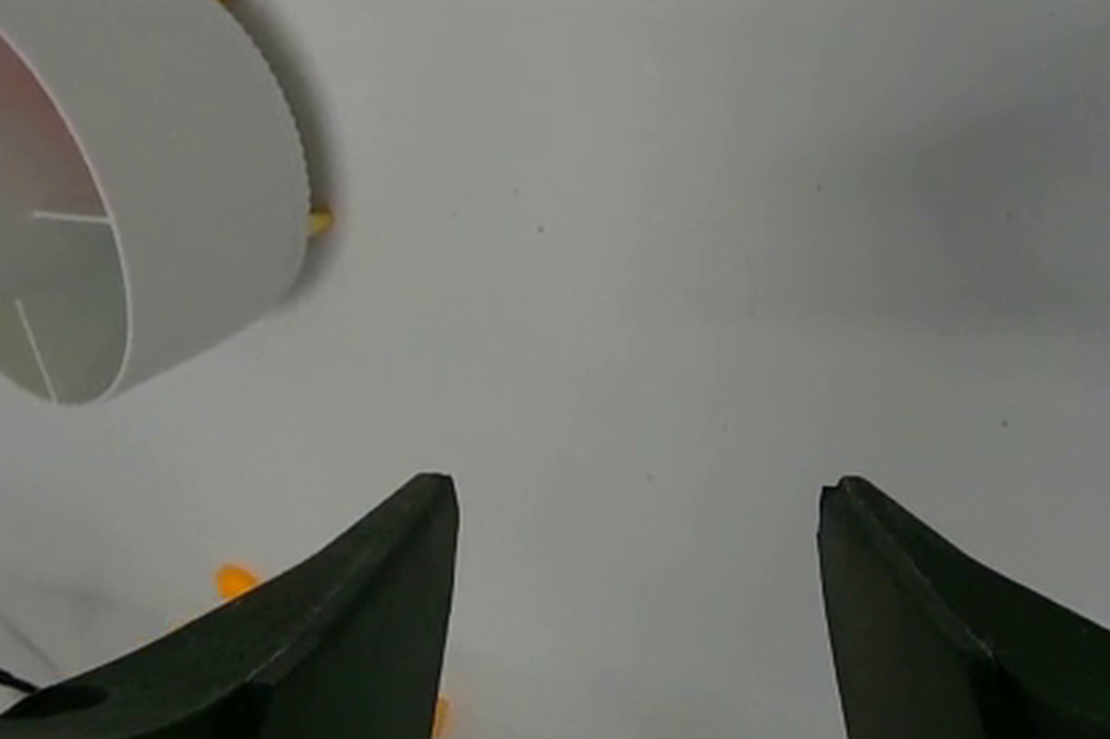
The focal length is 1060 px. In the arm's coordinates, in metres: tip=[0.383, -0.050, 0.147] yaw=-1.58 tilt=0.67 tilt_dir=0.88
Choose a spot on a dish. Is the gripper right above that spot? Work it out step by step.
Dish: pixel (157, 141)
Spot straight below the gripper: (968, 192)
Offset right in the picture: about -0.226 m
Offset up in the picture: about -0.001 m
Picture right, in the arm's axes = (cos(yaw), sin(yaw)) = (cos(-1.58), sin(-1.58)) = (-0.009, -1.000)
Picture up, in the arm's axes = (-sin(yaw), cos(yaw)) = (1.000, -0.009)
Move = offset right * picture right + offset up * picture up = -0.226 * (-0.009, -1.000) + (-0.001) * (1.000, -0.009) = (0.001, 0.226) m
New position = tip + move = (0.383, -0.050) + (0.001, 0.226) = (0.384, 0.176) m
Distance to move = sqrt(0.001^2 + 0.226^2) = 0.226 m
Lined up (within 0.02 m)? 0.226 >= 0.02, so no
